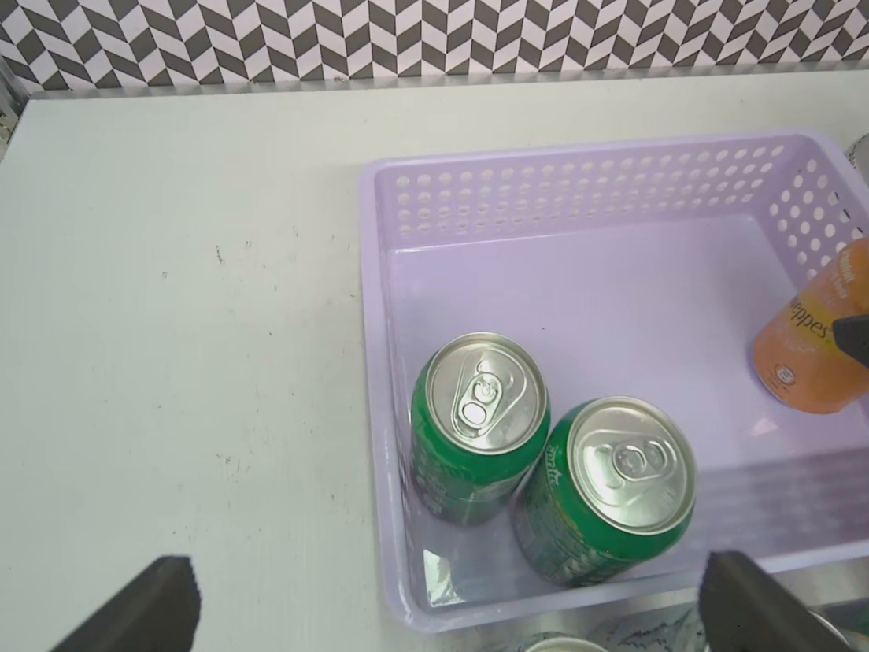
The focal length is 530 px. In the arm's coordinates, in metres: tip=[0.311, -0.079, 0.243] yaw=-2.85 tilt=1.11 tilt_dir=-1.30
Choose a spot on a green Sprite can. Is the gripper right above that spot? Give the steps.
Green Sprite can: pixel (606, 497)
Where the gripper would land: (406, 628)
Offset right in the picture: about 0.081 m
Offset up in the picture: about 0.040 m
Picture right, in the arm's axes = (cos(yaw), sin(yaw)) = (cos(-2.85), sin(-2.85)) = (-0.958, -0.287)
Picture up, in the arm's axes = (-sin(yaw), cos(yaw)) = (0.287, -0.958)
Move = offset right * picture right + offset up * picture up = 0.081 * (-0.958, -0.287) + 0.040 * (0.287, -0.958) = (-0.066, -0.062) m
Goal = tip + move = (0.311, -0.079) + (-0.066, -0.062) = (0.245, -0.141) m
Length of the move = sqrt((-0.066)^2 + (-0.062)^2) = 0.091 m
Lined up (within 0.02 m)? 0.091 >= 0.02, so no
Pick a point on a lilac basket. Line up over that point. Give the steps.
Lilac basket: pixel (626, 254)
Where the gripper would land: (406, 628)
Offset right in the picture: about 0.174 m
Offset up in the picture: about 0.237 m
Picture right, in the arm's axes = (cos(yaw), sin(yaw)) = (cos(-2.85), sin(-2.85)) = (-0.958, -0.287)
Picture up, in the arm's axes = (-sin(yaw), cos(yaw)) = (0.287, -0.958)
Move = offset right * picture right + offset up * picture up = 0.174 * (-0.958, -0.287) + 0.237 * (0.287, -0.958) = (-0.099, -0.277) m
Goal = tip + move = (0.311, -0.079) + (-0.099, -0.277) = (0.212, -0.356) m
Length of the move = sqrt((-0.099)^2 + (-0.277)^2) = 0.294 m
Lined up before the move (within 0.02 m)? 0.294 >= 0.02, so no
